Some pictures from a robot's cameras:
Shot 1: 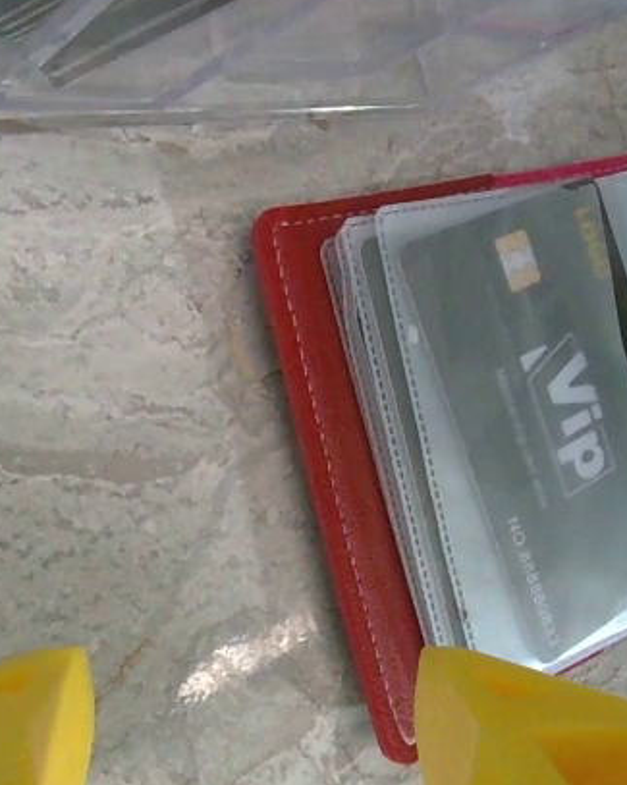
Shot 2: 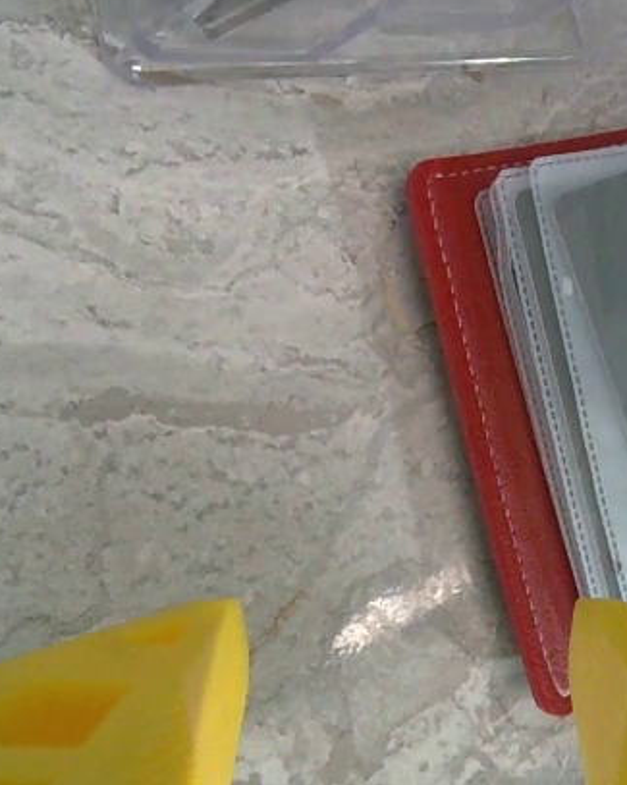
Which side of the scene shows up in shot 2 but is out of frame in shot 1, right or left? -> Left
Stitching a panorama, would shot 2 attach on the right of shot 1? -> No
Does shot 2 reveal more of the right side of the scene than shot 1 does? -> No
